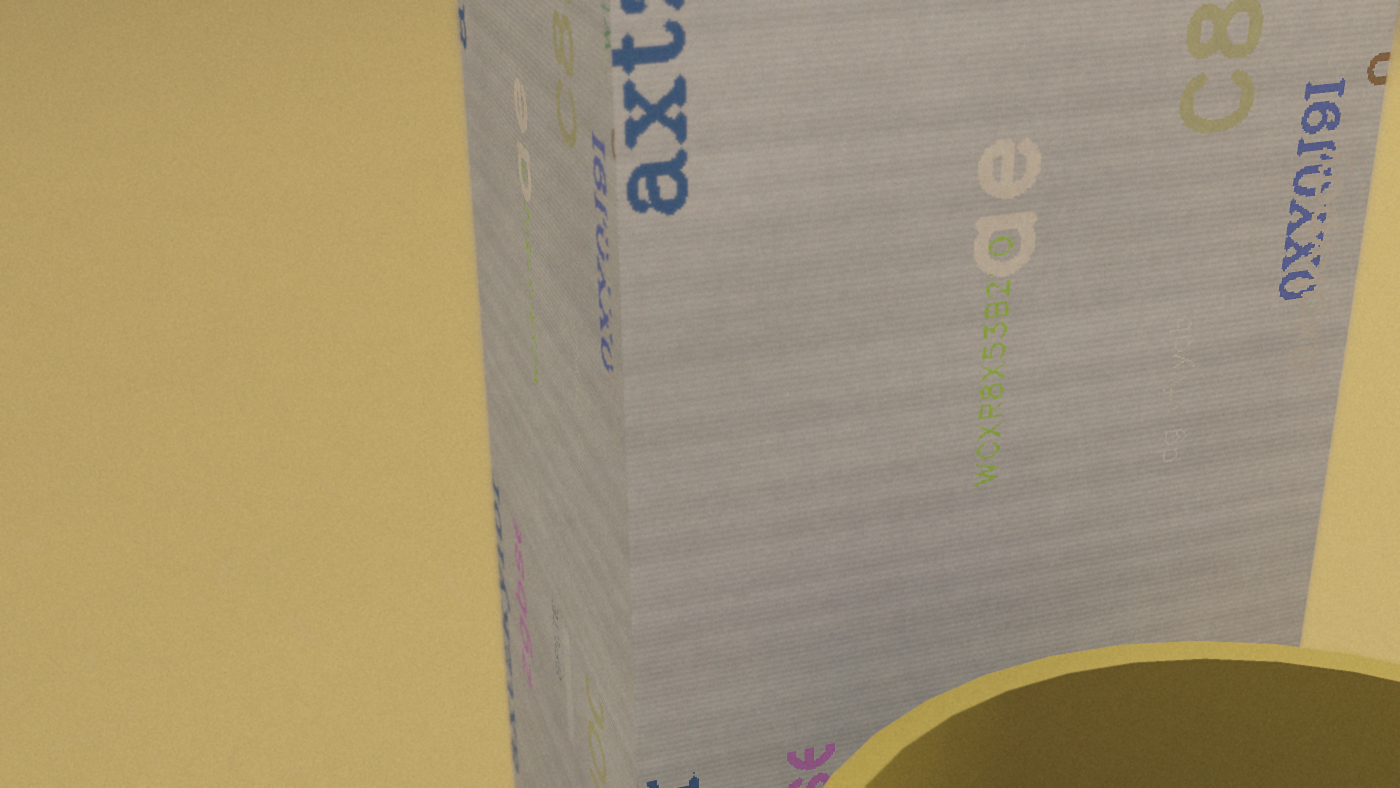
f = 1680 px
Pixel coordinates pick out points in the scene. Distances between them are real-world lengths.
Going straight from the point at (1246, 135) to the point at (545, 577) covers 9.5 cm.
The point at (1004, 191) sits 15.4 cm from the camera.
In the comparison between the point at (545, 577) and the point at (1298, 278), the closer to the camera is the point at (1298, 278).
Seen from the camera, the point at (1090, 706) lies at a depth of 15.3 cm.
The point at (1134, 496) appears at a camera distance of 17.3 cm.
